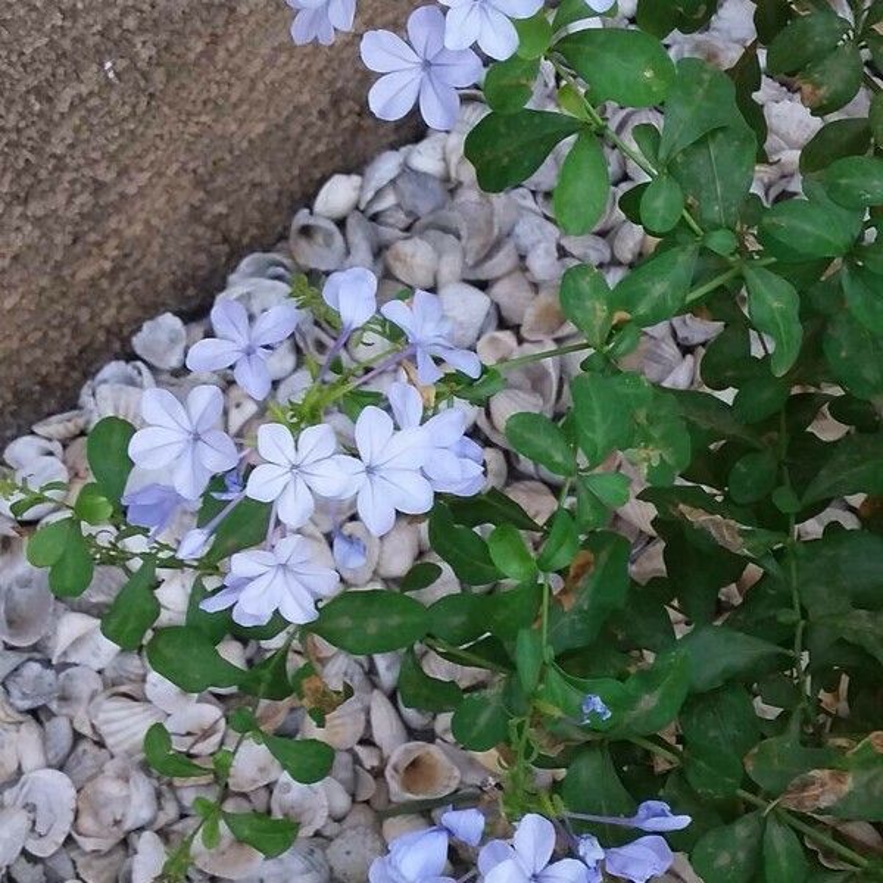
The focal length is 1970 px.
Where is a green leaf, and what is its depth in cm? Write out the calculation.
Position in the image: (371, 621)
Edges: (306, 626), (427, 620)
Size in the image = √((427 - 306)² + (626 - 620)²) = 121 px
Real size ≈ 3.1 cm
Distance from the camera = focal length × real size / size in the image = 1970 × 3.1 / 121 = 50.5 cm
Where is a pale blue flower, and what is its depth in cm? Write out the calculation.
Position in the image: (418, 71)
Edges: (368, 31), (458, 108)
Size in the image = √((458 - 368)² + (108 - 31)²) = 118 px
Real size ≈ 2.8 cm
Distance from the camera = focal length × real size / size in the image = 1970 × 2.8 / 118 = 46.7 cm
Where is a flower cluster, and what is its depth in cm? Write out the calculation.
Position in the image: (308, 449)
Edges: (153, 537), (449, 343)
Size in the image = √((449 - 153)² + (537 - 343)²) = 354 px
Real size ≈ 8.2 cm
Distance from the camera = focal length × real size / size in the image = 1970 × 8.2 / 354 = 45.6 cm
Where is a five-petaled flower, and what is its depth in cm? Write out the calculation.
Position in the image: (275, 583)
Edges: (200, 605), (334, 571)
Size in the image = √((334 - 200)² + (605 - 571)²) = 138 px
Real size ≈ 3.2 cm
Distance from the camera = focal length × real size / size in the image = 1970 × 3.2 / 138 = 45.7 cm
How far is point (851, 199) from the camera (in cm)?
49.2
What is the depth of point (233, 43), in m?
0.730
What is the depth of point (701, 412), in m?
0.581
